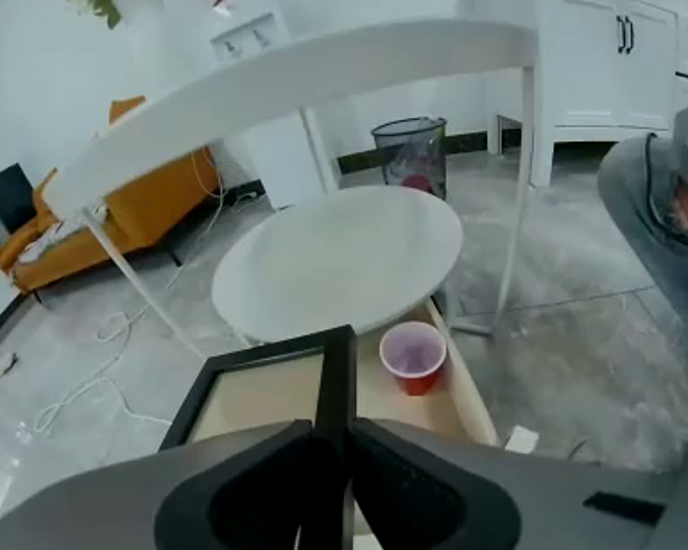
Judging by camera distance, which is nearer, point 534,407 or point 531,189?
point 534,407

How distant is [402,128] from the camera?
0.808 m

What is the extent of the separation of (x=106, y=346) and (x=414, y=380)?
0.993 m

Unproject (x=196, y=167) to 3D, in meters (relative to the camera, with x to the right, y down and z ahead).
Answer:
(-0.704, -0.525, 1.151)

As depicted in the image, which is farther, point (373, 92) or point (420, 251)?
point (373, 92)

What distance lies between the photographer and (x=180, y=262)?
1.010m

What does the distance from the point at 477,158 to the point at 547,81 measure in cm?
51.7

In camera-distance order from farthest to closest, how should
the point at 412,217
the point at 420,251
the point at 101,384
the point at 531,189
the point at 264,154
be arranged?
the point at 264,154
the point at 531,189
the point at 101,384
the point at 412,217
the point at 420,251

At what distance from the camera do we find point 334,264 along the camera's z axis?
411 millimetres

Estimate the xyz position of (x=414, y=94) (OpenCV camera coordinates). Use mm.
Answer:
(319, -802, 1063)

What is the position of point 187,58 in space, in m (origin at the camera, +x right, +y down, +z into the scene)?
(-0.728, -1.047, 0.975)

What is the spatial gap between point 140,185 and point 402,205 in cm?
96.0

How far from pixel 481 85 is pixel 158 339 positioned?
5.193 ft

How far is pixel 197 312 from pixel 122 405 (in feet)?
1.081

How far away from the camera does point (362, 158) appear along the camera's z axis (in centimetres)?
128.5

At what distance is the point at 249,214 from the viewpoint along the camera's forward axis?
4.087 ft

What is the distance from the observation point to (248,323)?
1.121ft

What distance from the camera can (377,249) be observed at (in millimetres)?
414

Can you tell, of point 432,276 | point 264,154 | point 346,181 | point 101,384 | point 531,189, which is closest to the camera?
point 432,276

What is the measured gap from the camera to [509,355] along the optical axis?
16.37 inches

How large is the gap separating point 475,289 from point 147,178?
46.01 inches

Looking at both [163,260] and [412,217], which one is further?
[163,260]

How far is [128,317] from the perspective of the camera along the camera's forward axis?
808mm
